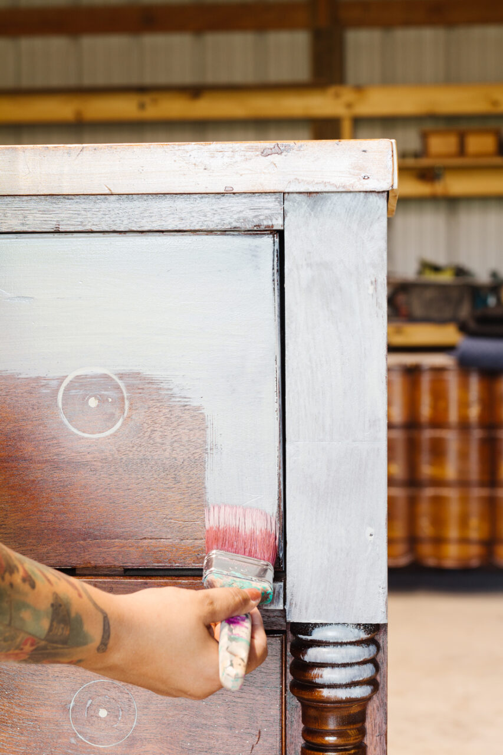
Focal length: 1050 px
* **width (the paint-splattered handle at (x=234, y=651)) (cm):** 2.7
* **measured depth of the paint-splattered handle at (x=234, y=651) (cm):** 91.7
